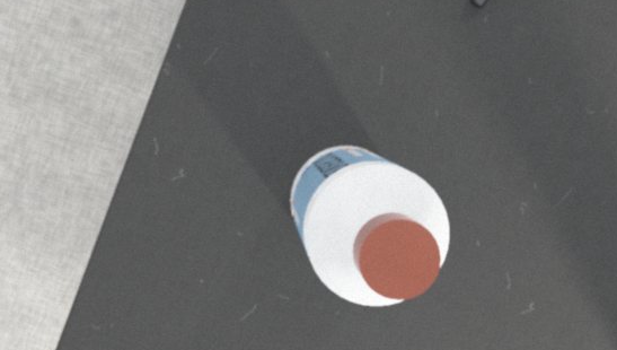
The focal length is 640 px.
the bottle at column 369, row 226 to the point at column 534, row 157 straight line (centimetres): 16.6
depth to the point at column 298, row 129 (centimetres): 35.3
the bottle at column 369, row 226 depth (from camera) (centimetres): 24.2
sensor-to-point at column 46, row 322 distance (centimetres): 126.2
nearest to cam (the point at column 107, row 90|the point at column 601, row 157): point at column 601, row 157
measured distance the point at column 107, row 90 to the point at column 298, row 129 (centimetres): 95.2
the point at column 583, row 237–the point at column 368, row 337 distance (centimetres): 13.4
